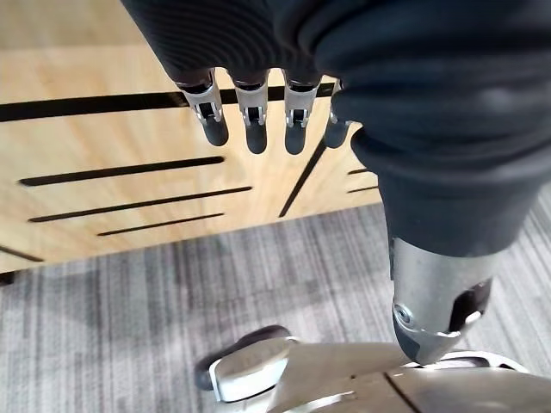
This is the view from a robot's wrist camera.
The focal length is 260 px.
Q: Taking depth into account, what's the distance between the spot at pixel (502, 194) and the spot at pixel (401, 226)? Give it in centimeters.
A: 2.5 cm
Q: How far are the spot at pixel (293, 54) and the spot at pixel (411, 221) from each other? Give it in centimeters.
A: 6.0 cm
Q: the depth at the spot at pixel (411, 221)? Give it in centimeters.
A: 7.4 cm
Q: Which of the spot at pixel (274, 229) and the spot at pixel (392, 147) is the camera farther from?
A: the spot at pixel (274, 229)
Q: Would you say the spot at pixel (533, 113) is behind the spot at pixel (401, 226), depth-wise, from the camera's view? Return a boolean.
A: false
